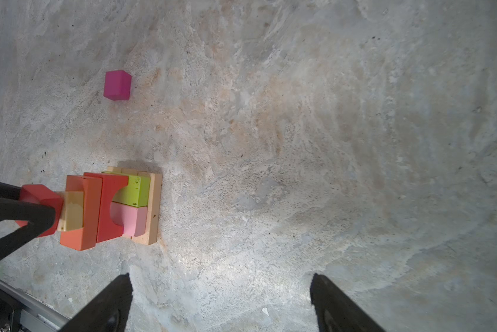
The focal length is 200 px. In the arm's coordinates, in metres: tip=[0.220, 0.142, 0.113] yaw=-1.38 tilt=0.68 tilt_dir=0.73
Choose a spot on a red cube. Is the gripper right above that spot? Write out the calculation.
Red cube: pixel (38, 193)
Where the gripper would land: (259, 240)
Error right in the image ≈ -0.151 m
Error up in the image ≈ 0.043 m
Image right, in the arm's axes = (cos(yaw), sin(yaw)) = (cos(-1.38), sin(-1.38)) = (0.190, -0.982)
Image up, in the arm's axes = (-sin(yaw), cos(yaw)) = (0.982, 0.190)
Move = error right * image right + error up * image up = -0.151 * (0.190, -0.982) + 0.043 * (0.982, 0.190) = (0.014, 0.156) m
Target = tip + move = (0.220, 0.142) + (0.014, 0.156) = (0.234, 0.298) m
Distance to move = sqrt(0.014^2 + 0.156^2) = 0.157 m
Lined up (within 0.02 m)? 0.157 >= 0.02, so no
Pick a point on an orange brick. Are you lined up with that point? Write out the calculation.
Orange brick: pixel (91, 215)
Where the gripper would land: (259, 240)
Error right in the image ≈ -0.138 m
Error up in the image ≈ 0.025 m
Image right, in the arm's axes = (cos(yaw), sin(yaw)) = (cos(-1.38), sin(-1.38)) = (0.190, -0.982)
Image up, in the arm's axes = (-sin(yaw), cos(yaw)) = (0.982, 0.190)
Move = error right * image right + error up * image up = -0.138 * (0.190, -0.982) + 0.025 * (0.982, 0.190) = (-0.002, 0.140) m
Target = tip + move = (0.220, 0.142) + (-0.002, 0.140) = (0.218, 0.282) m
Distance to move = sqrt((-0.002)^2 + 0.140^2) = 0.140 m
Lined up (within 0.02 m)? 0.140 >= 0.02, so no
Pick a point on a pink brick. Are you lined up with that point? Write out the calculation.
Pink brick: pixel (133, 223)
Where the gripper would land: (259, 240)
Error right in the image ≈ -0.127 m
Error up in the image ≈ 0.014 m
Image right, in the arm's axes = (cos(yaw), sin(yaw)) = (cos(-1.38), sin(-1.38)) = (0.190, -0.982)
Image up, in the arm's axes = (-sin(yaw), cos(yaw)) = (0.982, 0.190)
Move = error right * image right + error up * image up = -0.127 * (0.190, -0.982) + 0.014 * (0.982, 0.190) = (-0.010, 0.127) m
Target = tip + move = (0.220, 0.142) + (-0.010, 0.127) = (0.210, 0.269) m
Distance to move = sqrt((-0.010)^2 + 0.127^2) = 0.127 m
Lined up (within 0.02 m)? 0.127 >= 0.02, so no
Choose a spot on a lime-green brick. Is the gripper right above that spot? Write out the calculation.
Lime-green brick: pixel (138, 190)
Where the gripper would land: (259, 240)
Error right in the image ≈ -0.121 m
Error up in the image ≈ 0.046 m
Image right, in the arm's axes = (cos(yaw), sin(yaw)) = (cos(-1.38), sin(-1.38)) = (0.190, -0.982)
Image up, in the arm's axes = (-sin(yaw), cos(yaw)) = (0.982, 0.190)
Move = error right * image right + error up * image up = -0.121 * (0.190, -0.982) + 0.046 * (0.982, 0.190) = (0.022, 0.128) m
Target = tip + move = (0.220, 0.142) + (0.022, 0.128) = (0.242, 0.270) m
Distance to move = sqrt(0.022^2 + 0.128^2) = 0.130 m
Lined up (within 0.02 m)? 0.130 >= 0.02, so no
